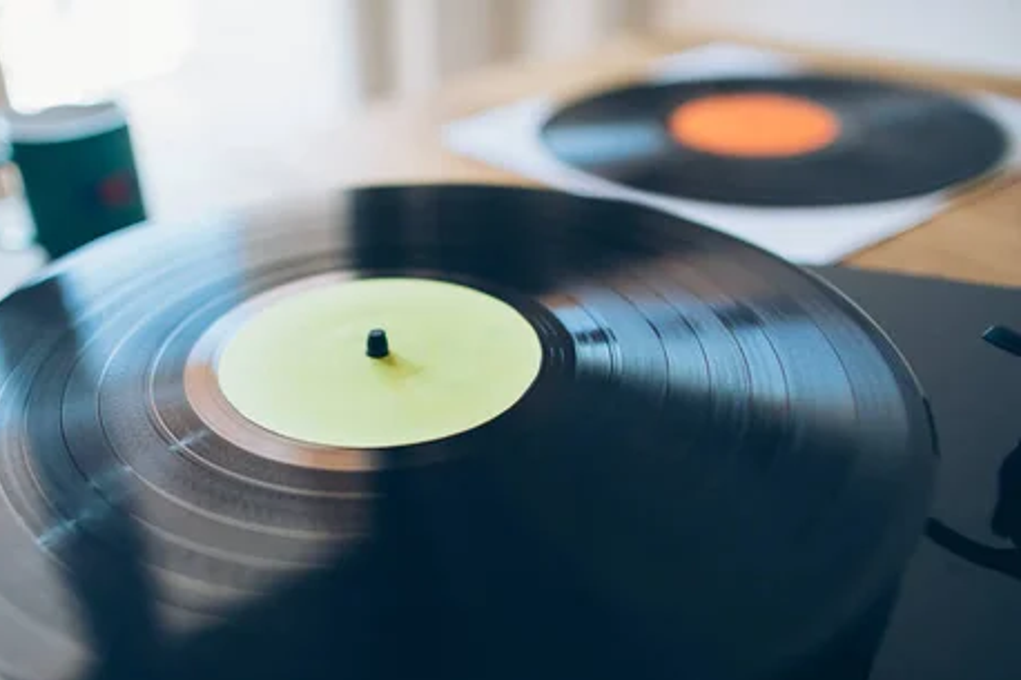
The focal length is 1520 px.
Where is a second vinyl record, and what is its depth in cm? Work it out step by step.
Location: (779, 139)
Opposite edges: (542, 134), (1006, 143)
Span in pixels = sqrt((1006 - 542)**2 + (143 - 134)**2) = 464 px
True span ~ 25.5 cm
Depth = focal length * true span / span in pixels = 1520 * 25.5 / 464 = 83.5 cm
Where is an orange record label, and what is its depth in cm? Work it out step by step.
Location: (754, 125)
Opposite edges: (669, 123), (839, 128)
Span in pixels = sqrt((839 - 669)**2 + (128 - 123)**2) = 170 px
True span ~ 9.6 cm
Depth = focal length * true span / span in pixels = 1520 * 9.6 / 170 = 85.8 cm
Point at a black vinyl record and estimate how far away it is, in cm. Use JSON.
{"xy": [409, 562], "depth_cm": 50.1}
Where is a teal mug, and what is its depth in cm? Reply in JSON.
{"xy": [61, 175], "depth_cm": 77.6}
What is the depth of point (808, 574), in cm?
48.6
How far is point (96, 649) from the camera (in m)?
0.478
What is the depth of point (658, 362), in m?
0.571
